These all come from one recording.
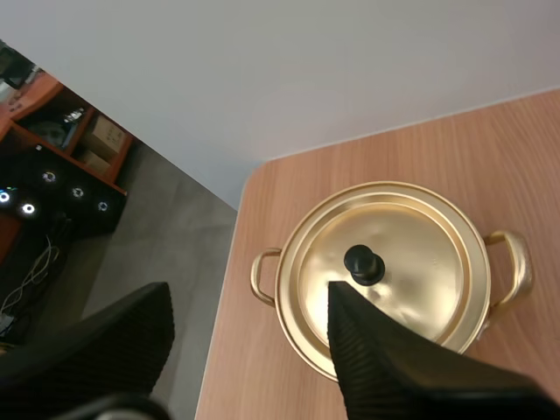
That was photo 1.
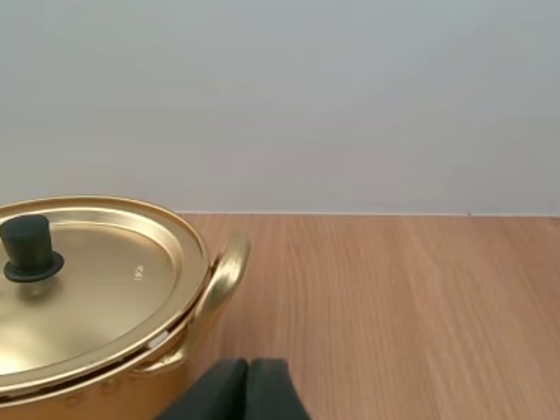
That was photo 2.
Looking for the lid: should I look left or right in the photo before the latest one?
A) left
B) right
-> B
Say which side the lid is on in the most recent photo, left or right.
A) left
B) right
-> A
